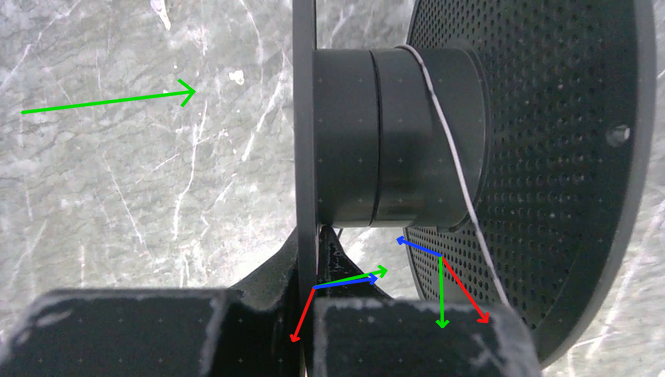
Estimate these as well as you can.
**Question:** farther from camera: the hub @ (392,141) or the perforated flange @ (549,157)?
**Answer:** the hub

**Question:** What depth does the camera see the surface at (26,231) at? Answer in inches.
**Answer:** around 12.8 inches

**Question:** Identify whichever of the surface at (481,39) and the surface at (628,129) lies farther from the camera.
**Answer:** the surface at (481,39)

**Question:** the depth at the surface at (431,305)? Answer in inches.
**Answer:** around 1.3 inches

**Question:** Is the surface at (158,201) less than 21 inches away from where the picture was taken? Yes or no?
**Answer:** yes

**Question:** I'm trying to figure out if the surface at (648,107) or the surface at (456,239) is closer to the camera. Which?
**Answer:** the surface at (648,107)

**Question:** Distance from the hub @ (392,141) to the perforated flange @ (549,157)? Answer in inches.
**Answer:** around 1.9 inches

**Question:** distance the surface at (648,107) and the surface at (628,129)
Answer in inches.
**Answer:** around 0.2 inches

